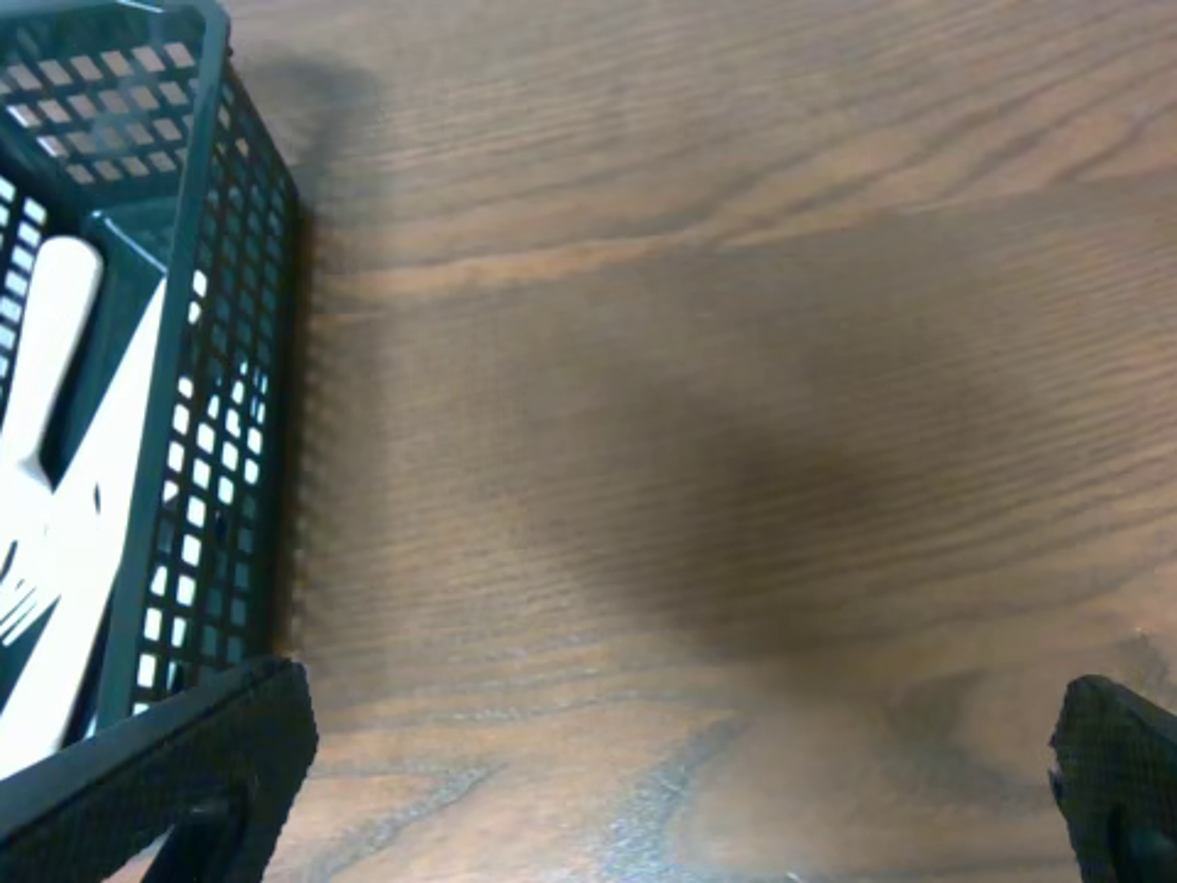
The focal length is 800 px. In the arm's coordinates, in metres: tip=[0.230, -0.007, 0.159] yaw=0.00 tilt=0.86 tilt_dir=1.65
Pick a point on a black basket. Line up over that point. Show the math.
Black basket: pixel (82, 131)
Going straight down, the gripper lands at: (725, 777)
Offset right in the picture ≈ -0.257 m
Offset up in the picture ≈ 0.239 m
Picture right, in the arm's axes = (cos(yaw), sin(yaw)) = (cos(0.00), sin(0.00)) = (1.000, 0.000)
Picture up, in the arm's axes = (-sin(yaw), cos(yaw)) = (0.000, 1.000)
Move = offset right · picture right + offset up · picture up = -0.257 · (1.000, 0.000) + 0.239 · (0.000, 1.000) = (-0.257, 0.239) m
Target = tip + move = (0.230, -0.007) + (-0.257, 0.239) = (-0.027, 0.232) m
Length of the move = √((-0.257)² + 0.239²) = 0.351 m
Lined up before moving (within 0.02 m)? 0.351 ≥ 0.02, so no
